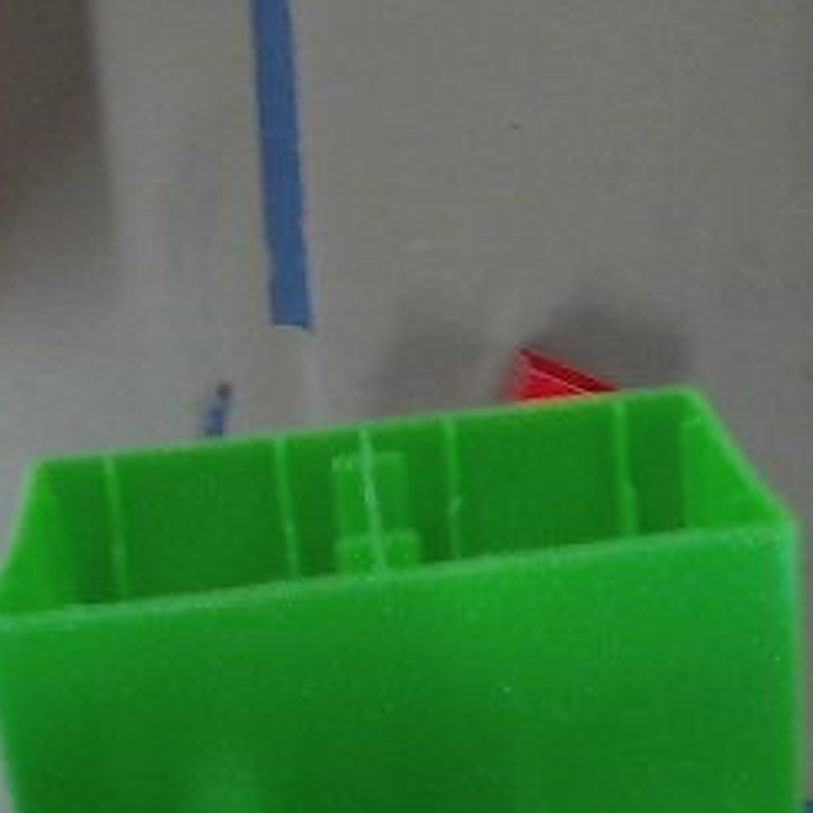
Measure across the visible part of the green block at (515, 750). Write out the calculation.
Actual size ≈ 6.0 cm
Edge pixels: (14, 803), (799, 721)
Size in the image = sqrt((799 - 14)^2 + (803 - 721)^2) = 789 px
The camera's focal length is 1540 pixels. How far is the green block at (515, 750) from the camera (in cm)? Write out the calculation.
Distance = focal length * actual size / size in the image = 1540 * 6.0 / 789 = 11.7 cm
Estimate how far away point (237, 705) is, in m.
0.116
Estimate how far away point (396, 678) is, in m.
0.116
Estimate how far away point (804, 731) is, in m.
0.396
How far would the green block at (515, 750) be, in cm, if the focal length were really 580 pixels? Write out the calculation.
Distance = focal length * actual size / size in the image = 580 * 6.0 / 789 = 4.4 cm
